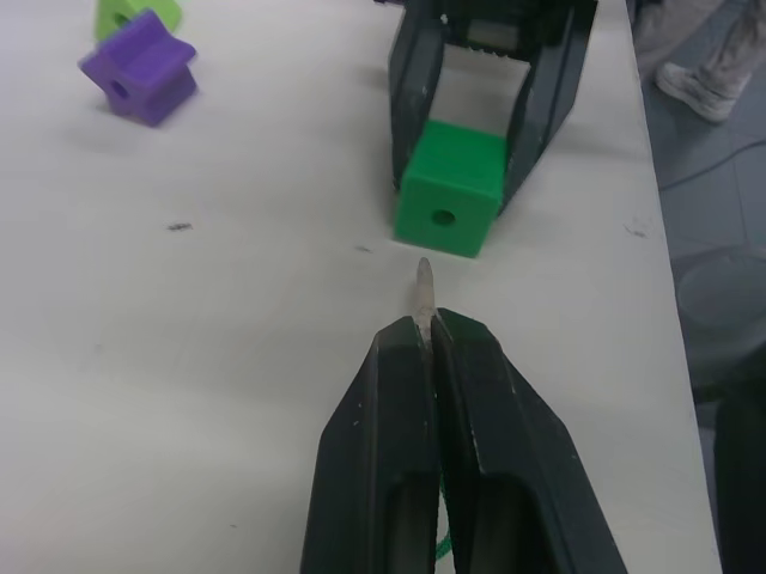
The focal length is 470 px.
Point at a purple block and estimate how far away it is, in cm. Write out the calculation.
Position in the image: (139, 66)
Edges: (109, 102), (179, 39)
Size in pixels = √((179 - 109)² + (102 - 39)²) = 94 px
True size ≈ 3.7 cm
Distance from the camera = focal length · true size / size in pixels = 470 · 3.7 / 94 = 18.5 cm
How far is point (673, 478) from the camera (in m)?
0.12
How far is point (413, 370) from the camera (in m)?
0.07
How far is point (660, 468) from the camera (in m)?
0.12
